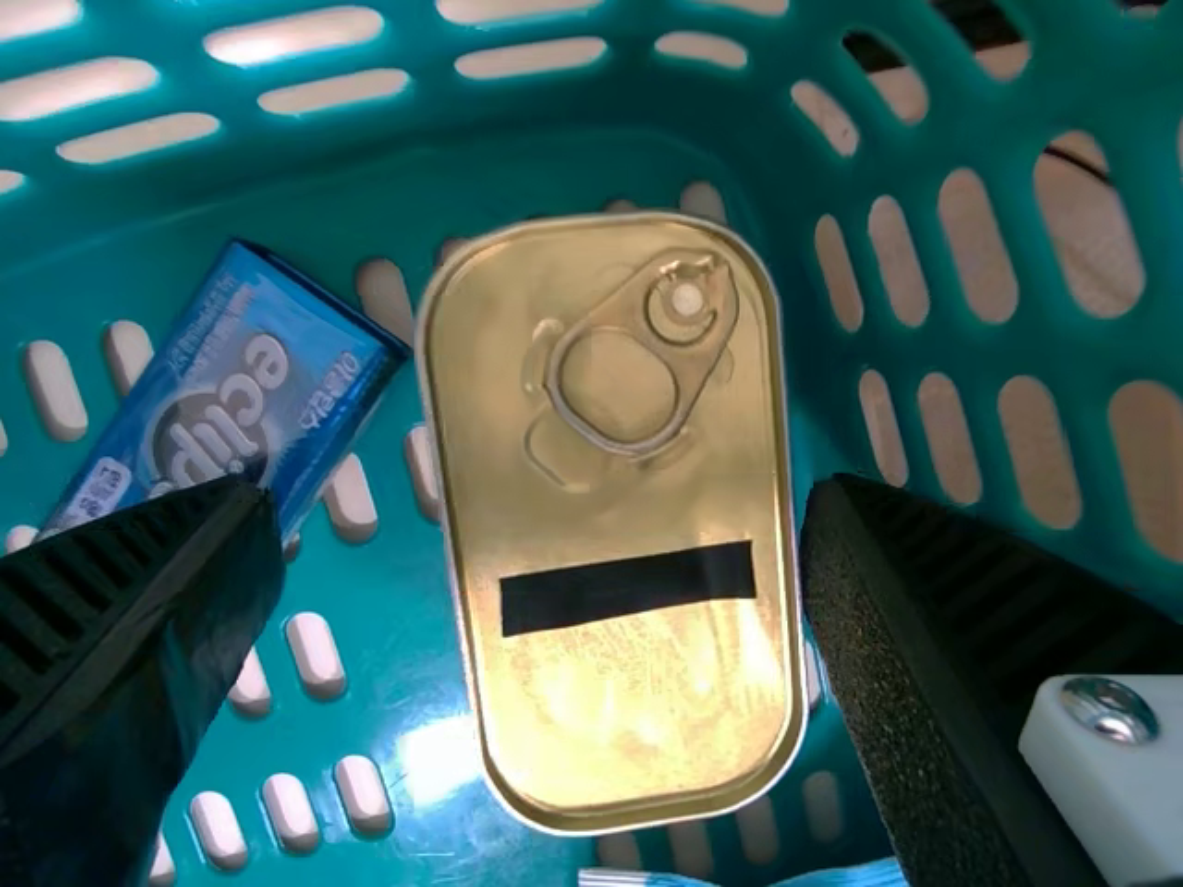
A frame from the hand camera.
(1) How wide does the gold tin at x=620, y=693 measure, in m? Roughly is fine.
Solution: 0.06 m
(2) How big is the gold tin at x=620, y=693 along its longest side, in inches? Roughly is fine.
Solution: 4 in
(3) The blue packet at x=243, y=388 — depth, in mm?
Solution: 135 mm
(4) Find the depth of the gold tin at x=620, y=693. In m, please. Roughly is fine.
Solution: 0.12 m
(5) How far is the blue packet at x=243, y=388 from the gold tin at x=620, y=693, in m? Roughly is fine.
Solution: 0.09 m
